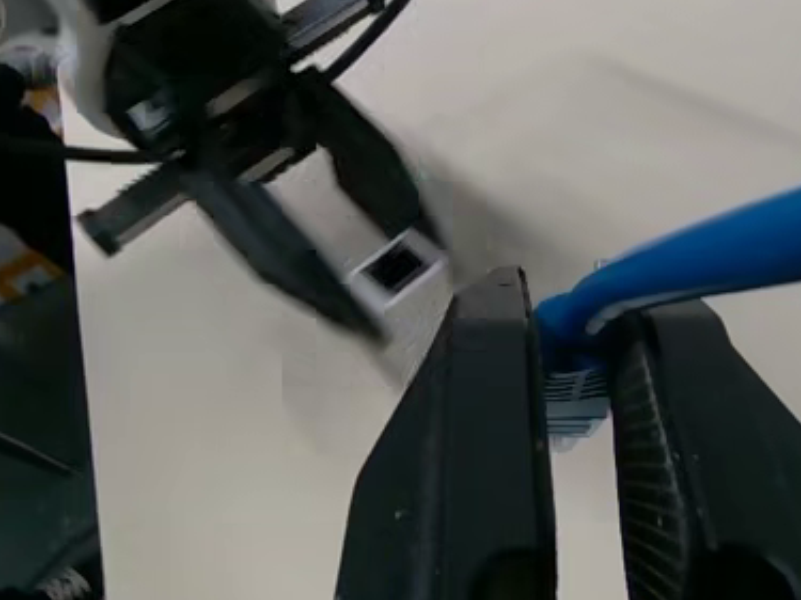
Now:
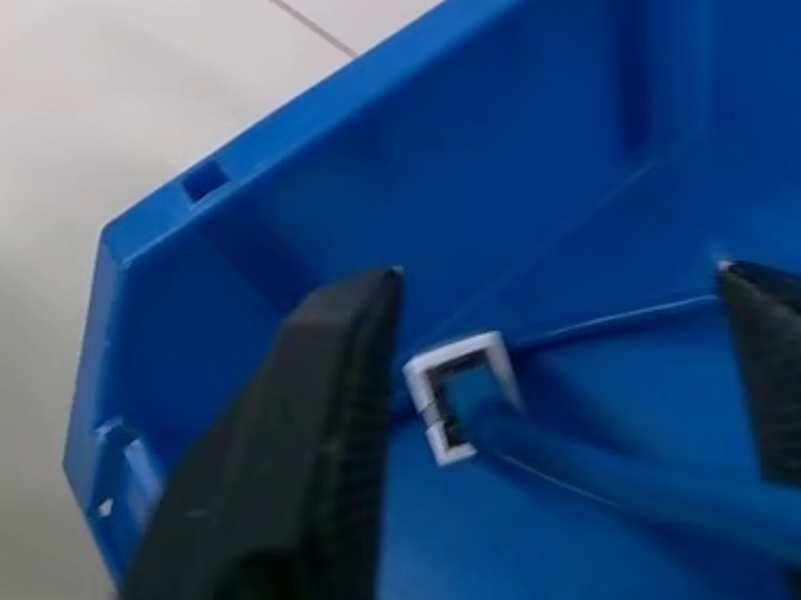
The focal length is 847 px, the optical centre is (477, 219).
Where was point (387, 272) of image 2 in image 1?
on the gripper
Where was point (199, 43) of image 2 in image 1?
out of view
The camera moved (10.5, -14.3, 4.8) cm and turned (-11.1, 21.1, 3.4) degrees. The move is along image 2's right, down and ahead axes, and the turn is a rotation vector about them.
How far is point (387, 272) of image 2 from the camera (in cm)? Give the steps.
Same point in image 1: it moves with the camera, so can't triangulate
Depth ≈ 9.5 cm
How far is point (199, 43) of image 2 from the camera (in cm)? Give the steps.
Same point in image 1: out of view, so can't triangulate
Depth ≈ 28.9 cm
